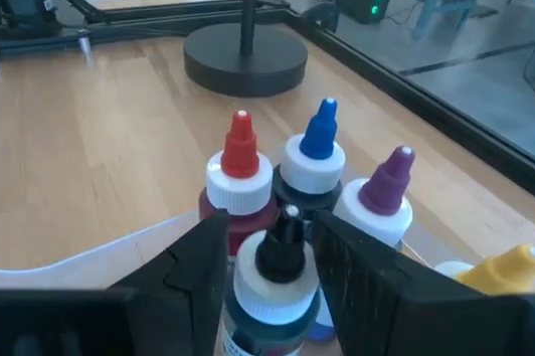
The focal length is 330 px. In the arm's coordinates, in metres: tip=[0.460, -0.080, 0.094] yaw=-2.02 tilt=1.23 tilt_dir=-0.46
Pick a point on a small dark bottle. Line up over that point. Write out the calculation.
Small dark bottle: pixel (271, 289)
Going straight down, the gripper lands at: (274, 231)
Error right in the picture ~ -0.002 m
Error up in the picture ~ -0.020 m
Picture right, in the arm's axes = (cos(yaw), sin(yaw)) = (cos(-2.02), sin(-2.02)) = (-0.434, -0.901)
Picture up, in the arm's axes = (-sin(yaw), cos(yaw)) = (0.901, -0.434)
Move = error right * picture right + error up * picture up = -0.002 * (-0.434, -0.901) + (-0.020) * (0.901, -0.434) = (-0.017, 0.010) m
Goal = tip + move = (0.460, -0.080) + (-0.017, 0.010) = (0.443, -0.070) m
Distance to move = sqrt((-0.017)**2 + 0.010**2) = 0.01972 m
Lined up already (within 0.02 m)? 0.01972 < 0.02, so yes
